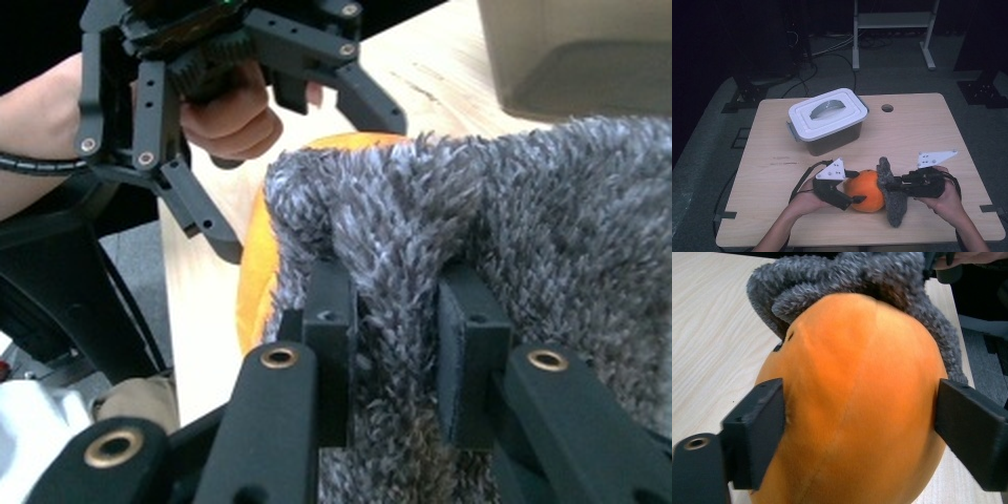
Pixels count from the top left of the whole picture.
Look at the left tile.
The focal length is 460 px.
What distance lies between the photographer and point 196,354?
0.280m

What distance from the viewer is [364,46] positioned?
21.16 inches

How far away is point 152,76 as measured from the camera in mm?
185

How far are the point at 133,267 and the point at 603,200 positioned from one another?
5.449 ft

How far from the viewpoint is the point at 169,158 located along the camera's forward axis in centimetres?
17.7

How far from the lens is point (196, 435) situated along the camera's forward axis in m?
0.065

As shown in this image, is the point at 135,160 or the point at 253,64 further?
the point at 253,64

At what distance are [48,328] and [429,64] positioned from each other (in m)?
1.338

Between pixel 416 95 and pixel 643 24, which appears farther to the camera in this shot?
pixel 416 95

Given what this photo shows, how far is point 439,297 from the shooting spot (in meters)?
0.082

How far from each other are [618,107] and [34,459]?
0.466 meters

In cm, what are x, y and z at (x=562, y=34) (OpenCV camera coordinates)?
(18.8, -18.1, 37.5)

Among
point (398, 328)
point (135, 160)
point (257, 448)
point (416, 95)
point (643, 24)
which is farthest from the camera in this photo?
point (416, 95)

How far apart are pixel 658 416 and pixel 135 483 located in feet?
0.346

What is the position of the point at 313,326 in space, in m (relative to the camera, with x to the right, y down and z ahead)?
(-0.003, 0.011, 0.069)

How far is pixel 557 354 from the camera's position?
6.7 cm

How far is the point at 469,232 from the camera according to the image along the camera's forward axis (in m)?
0.089
